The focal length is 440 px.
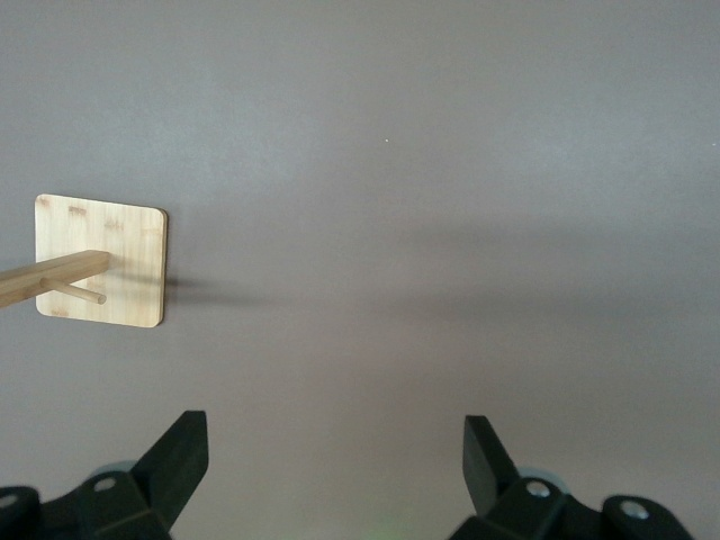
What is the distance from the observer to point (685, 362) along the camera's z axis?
2.058 ft

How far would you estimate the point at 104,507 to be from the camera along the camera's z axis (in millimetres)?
99

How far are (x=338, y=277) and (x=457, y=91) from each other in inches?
11.08

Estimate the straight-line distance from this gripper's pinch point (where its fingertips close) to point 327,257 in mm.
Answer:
427

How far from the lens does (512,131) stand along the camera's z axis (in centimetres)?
55.7

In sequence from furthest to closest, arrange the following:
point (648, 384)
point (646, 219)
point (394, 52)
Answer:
1. point (648, 384)
2. point (646, 219)
3. point (394, 52)

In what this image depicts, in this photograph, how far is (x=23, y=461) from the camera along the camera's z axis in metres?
0.625

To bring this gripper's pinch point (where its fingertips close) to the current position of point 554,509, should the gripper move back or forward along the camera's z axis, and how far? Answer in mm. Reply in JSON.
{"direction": "back", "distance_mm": 65}

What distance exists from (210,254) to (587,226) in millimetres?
505

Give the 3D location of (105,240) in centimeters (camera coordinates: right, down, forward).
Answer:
(-33.3, -4.5, 55.8)

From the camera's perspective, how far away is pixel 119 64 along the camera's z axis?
0.527 meters

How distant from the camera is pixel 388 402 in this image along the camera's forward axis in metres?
0.624

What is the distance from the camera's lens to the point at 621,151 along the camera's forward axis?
56.6cm

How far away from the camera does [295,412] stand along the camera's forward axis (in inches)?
24.53

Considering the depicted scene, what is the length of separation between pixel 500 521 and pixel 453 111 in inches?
20.90

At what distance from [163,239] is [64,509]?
19.85 inches

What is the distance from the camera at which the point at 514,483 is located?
11.4 centimetres

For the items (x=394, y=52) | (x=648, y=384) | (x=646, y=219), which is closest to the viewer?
(x=394, y=52)

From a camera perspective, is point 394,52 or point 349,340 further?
point 349,340

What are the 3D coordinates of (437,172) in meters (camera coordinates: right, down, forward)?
(0.095, -0.132, 0.564)

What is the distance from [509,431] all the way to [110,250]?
0.607m

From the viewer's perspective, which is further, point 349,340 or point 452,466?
point 452,466

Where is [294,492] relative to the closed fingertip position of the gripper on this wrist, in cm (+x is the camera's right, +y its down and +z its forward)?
(-9.3, 26.3, 48.4)

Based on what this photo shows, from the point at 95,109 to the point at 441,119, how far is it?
1.418 feet

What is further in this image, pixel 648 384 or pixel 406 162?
pixel 648 384

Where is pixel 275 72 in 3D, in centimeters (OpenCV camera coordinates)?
(-10.9, -24.9, 53.4)

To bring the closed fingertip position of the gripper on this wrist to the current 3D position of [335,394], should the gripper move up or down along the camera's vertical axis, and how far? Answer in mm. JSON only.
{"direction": "down", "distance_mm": 107}
